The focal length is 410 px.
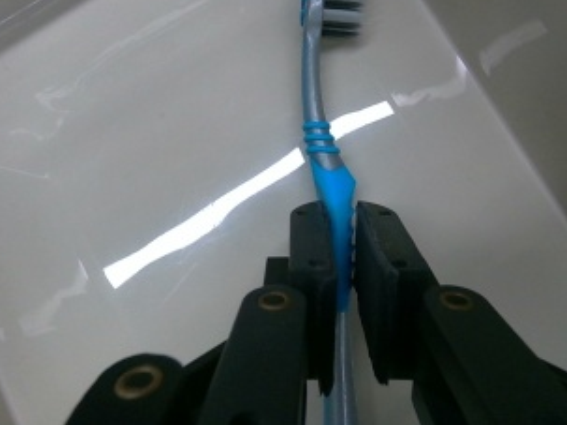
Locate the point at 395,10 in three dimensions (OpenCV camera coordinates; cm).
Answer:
(3.5, -6.2, 12.2)

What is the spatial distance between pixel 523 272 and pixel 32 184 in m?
0.15

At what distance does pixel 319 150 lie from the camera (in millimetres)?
96

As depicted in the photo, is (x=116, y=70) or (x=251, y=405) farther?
(x=116, y=70)

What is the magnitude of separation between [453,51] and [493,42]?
0.02 meters

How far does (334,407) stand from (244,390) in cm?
4.5

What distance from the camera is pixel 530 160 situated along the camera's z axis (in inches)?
4.39

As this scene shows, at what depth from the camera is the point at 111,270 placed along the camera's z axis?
0.13 metres

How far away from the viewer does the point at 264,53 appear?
0.13 m

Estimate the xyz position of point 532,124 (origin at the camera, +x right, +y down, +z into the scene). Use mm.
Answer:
(66, -23, 104)

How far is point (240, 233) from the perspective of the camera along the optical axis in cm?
12.4

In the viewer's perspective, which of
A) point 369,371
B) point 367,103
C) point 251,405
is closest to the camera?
point 251,405

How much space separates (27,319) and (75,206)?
0.128 feet

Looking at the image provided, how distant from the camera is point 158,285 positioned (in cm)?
12.7

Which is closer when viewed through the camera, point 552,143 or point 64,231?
point 552,143

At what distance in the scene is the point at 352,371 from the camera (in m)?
0.10

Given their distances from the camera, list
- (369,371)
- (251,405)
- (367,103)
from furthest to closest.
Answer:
(367,103), (369,371), (251,405)

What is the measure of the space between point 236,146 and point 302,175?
22mm

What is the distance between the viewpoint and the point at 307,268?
0.254 feet

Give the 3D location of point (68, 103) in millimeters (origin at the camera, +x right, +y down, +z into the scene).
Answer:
(-71, -36, 137)

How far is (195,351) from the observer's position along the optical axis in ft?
0.40

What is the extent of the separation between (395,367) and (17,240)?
12.5 centimetres
